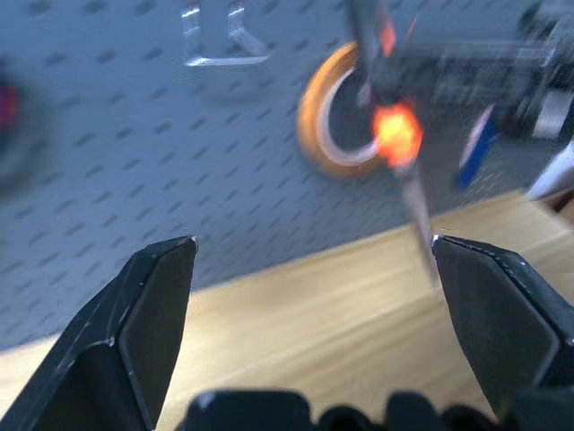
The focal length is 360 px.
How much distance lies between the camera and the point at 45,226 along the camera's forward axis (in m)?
0.246

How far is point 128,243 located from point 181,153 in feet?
0.310

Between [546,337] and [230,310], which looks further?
[230,310]

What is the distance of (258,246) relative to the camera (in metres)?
0.365

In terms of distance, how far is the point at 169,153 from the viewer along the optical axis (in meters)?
0.248

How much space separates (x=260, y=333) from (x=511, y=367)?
0.303 metres

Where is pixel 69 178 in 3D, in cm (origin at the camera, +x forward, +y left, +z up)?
(22.8, 14.3, 2.6)

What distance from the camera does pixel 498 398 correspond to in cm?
7.5

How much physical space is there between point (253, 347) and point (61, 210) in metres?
0.206

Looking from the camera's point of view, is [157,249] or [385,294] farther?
[385,294]

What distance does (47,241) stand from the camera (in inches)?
10.07

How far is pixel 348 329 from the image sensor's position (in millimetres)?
368

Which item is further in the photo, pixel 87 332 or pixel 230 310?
pixel 230 310

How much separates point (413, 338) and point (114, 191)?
0.317 meters

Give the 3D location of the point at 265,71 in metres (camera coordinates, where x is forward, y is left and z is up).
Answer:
(0.236, 0.015, 0.098)

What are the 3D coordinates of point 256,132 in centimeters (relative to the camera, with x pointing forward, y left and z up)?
(26.7, 2.4, 6.5)

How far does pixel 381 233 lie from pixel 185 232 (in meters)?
0.259

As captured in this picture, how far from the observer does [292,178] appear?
31.6cm

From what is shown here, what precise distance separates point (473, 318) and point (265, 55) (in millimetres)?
201

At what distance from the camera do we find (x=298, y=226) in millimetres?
371

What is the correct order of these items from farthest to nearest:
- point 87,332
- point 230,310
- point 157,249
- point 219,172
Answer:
point 230,310, point 219,172, point 157,249, point 87,332

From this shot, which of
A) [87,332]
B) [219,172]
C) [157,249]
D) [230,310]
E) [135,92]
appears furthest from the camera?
[230,310]

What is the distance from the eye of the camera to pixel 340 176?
34.3cm
